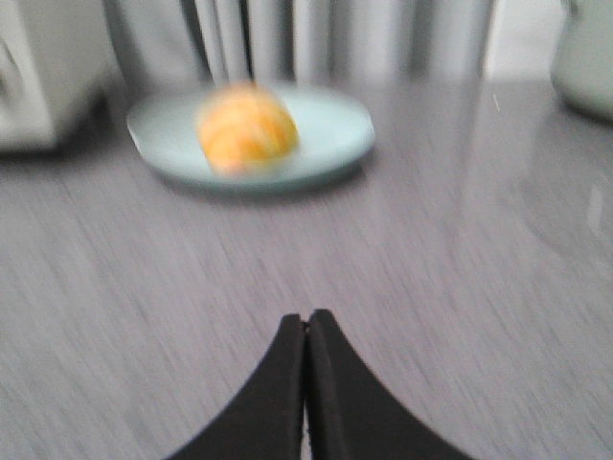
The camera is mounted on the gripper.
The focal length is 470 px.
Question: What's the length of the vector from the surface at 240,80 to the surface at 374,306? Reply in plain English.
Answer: My estimate is 0.475 m.

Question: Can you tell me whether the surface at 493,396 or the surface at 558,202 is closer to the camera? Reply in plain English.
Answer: The closer one is the surface at 493,396.

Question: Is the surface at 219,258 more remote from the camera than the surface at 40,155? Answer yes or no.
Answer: No.

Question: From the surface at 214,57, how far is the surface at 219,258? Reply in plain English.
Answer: Approximately 0.419 m.

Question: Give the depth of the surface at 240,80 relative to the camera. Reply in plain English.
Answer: It's about 0.637 m away.

